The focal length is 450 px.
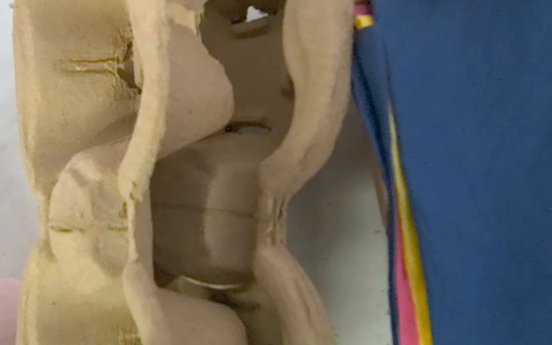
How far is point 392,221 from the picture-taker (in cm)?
13.5

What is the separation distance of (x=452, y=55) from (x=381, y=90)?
0.019 metres

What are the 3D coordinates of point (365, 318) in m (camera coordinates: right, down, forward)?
(0.030, 0.050, 0.189)

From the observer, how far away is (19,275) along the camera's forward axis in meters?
0.227

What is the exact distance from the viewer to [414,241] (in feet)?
0.441

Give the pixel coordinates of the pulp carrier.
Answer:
[97, 75]

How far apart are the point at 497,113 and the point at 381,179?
0.031 meters

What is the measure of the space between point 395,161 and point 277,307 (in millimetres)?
49

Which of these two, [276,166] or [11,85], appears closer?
[276,166]

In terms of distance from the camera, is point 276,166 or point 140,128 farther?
point 276,166

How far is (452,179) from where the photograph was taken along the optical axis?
132 mm

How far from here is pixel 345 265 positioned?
191 mm

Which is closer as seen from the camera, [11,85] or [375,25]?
[375,25]

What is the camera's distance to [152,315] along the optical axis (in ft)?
0.325

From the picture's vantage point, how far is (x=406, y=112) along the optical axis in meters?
0.135

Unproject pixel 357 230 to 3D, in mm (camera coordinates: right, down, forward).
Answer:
(29, 20, 191)

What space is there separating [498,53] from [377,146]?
0.118 ft

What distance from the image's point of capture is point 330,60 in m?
0.130
